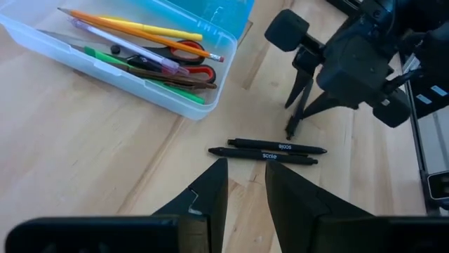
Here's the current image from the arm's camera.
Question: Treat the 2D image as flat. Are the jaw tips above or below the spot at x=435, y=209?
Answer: In the 2D image, the jaw tips are above the spot at x=435, y=209.

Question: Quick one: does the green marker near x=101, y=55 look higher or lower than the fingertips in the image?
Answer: In the image, the green marker near x=101, y=55 appears higher than the fingertips.

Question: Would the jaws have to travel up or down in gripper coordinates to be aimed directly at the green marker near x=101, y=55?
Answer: It's up in the gripper's frame.

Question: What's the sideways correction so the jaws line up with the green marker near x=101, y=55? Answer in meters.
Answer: About 0.138 m left, I think.

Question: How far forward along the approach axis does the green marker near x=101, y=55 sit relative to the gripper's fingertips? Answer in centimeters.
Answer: 14.5 cm ahead.

